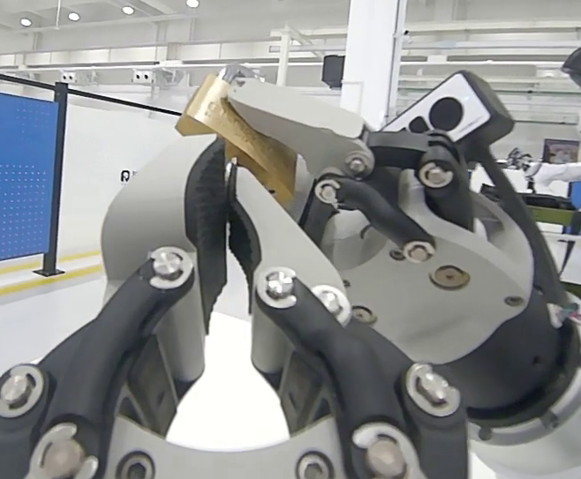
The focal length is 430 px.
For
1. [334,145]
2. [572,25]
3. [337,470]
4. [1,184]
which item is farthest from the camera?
[572,25]

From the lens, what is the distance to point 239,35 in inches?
236.30

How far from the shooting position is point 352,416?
7.5 cm

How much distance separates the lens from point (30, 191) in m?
2.04

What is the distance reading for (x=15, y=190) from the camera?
6.468 ft

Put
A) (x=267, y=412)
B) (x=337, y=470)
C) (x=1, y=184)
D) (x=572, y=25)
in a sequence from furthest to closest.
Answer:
1. (x=572, y=25)
2. (x=1, y=184)
3. (x=267, y=412)
4. (x=337, y=470)

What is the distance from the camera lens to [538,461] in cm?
19.6

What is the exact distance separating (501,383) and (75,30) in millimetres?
7628

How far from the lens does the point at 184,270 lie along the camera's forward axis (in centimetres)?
9.7

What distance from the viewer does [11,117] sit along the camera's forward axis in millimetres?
1854

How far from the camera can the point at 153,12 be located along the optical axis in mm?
5953

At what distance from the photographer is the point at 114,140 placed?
251.5cm

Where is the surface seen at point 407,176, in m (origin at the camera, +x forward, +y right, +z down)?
(0.158, 0.042, -0.023)

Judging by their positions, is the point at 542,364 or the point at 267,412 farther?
the point at 267,412

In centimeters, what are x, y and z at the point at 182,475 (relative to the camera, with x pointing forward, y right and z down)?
(6.8, -1.7, 3.6)

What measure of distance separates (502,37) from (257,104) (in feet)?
20.98

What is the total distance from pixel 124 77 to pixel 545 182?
237.55 inches

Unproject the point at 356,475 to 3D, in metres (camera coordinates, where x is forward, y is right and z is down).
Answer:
(0.069, 0.010, 0.035)

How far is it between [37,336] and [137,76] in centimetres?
544.5

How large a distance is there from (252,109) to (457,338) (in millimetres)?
119

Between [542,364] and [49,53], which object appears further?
[49,53]

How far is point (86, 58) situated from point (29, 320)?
5806 millimetres
